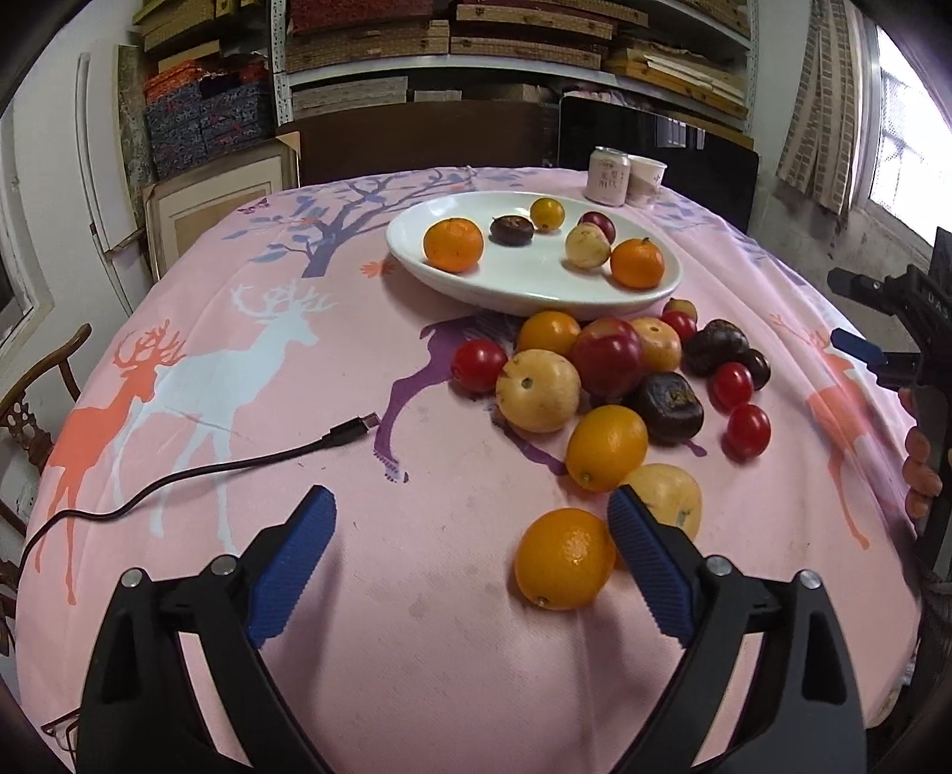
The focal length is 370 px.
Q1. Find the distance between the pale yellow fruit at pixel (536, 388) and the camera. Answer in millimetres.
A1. 166

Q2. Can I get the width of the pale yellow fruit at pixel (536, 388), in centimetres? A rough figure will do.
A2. 4

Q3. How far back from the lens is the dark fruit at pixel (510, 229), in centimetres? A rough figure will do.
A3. 32

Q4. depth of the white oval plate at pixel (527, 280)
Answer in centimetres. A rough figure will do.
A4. 28

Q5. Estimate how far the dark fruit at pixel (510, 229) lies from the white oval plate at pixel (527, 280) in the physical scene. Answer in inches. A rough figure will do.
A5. 3

